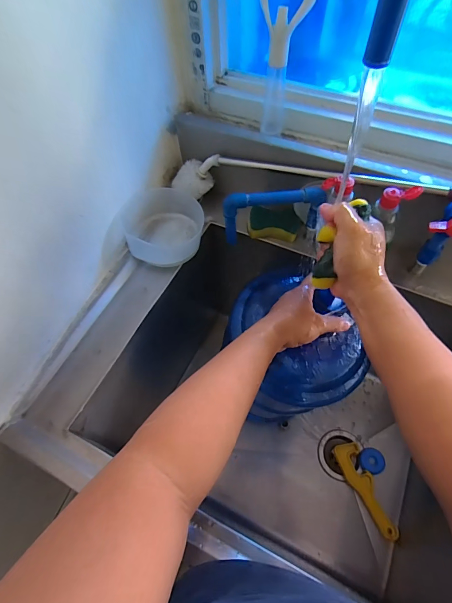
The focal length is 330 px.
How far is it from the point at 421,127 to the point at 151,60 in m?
0.48

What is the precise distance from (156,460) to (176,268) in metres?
0.43

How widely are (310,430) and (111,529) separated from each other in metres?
0.71

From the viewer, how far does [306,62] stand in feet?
2.08

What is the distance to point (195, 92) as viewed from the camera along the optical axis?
2.195ft

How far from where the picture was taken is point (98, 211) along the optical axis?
55.3cm

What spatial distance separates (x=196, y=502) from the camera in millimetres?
264

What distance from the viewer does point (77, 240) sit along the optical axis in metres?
0.54

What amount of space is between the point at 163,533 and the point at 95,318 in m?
0.44

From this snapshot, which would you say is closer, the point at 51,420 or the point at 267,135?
the point at 51,420

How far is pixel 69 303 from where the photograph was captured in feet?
1.83

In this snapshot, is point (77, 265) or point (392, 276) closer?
point (77, 265)

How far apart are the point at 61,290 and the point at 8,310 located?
92 millimetres

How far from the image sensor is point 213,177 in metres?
0.69

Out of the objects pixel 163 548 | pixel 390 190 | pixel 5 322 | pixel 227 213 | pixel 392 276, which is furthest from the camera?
pixel 392 276

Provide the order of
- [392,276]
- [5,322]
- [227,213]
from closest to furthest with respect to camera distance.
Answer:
[5,322]
[227,213]
[392,276]

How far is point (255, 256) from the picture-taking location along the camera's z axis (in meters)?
0.83

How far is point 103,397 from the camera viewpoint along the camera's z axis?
543 mm

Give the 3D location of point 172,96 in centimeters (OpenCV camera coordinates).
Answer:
(-10.5, -40.1, 65.0)

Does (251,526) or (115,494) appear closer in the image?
(115,494)

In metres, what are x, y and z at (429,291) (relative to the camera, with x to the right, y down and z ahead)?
(0.366, -0.018, 0.598)

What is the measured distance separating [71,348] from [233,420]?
36.4 centimetres

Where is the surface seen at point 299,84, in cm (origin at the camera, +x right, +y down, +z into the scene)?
(14.5, -43.0, 65.7)
